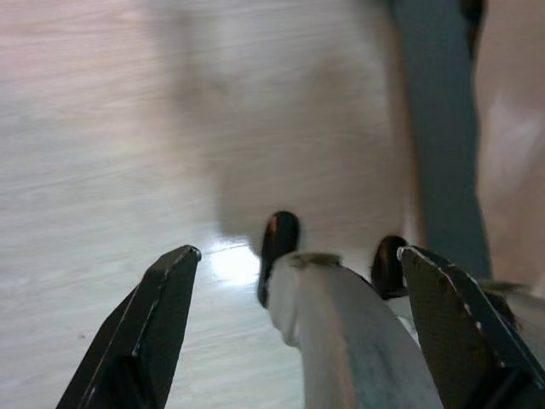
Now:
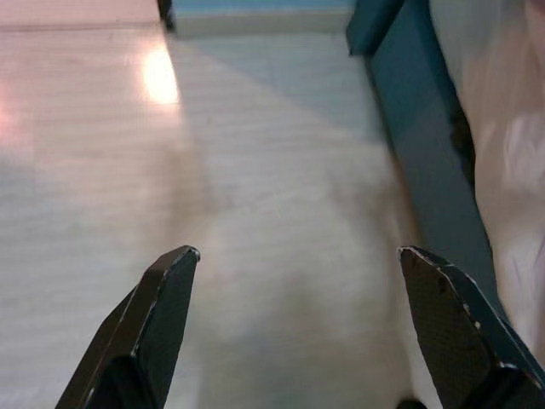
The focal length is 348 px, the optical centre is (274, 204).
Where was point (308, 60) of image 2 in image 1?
out of view
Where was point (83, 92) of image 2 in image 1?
out of view
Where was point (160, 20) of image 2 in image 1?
out of view
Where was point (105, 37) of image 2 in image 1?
out of view
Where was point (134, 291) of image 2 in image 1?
on the gripper
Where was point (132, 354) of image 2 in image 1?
on the gripper
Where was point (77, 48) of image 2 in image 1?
out of view
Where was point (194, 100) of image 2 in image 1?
out of view
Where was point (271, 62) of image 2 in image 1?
out of view
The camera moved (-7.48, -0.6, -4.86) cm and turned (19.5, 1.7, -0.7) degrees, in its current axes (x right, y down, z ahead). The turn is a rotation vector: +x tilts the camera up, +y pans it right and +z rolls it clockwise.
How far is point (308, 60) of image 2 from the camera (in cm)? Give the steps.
Same point in image 1: out of view, so can't triangulate
Depth ≈ 90.0 cm
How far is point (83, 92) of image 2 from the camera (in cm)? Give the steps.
Same point in image 1: out of view, so can't triangulate
Depth ≈ 79.3 cm
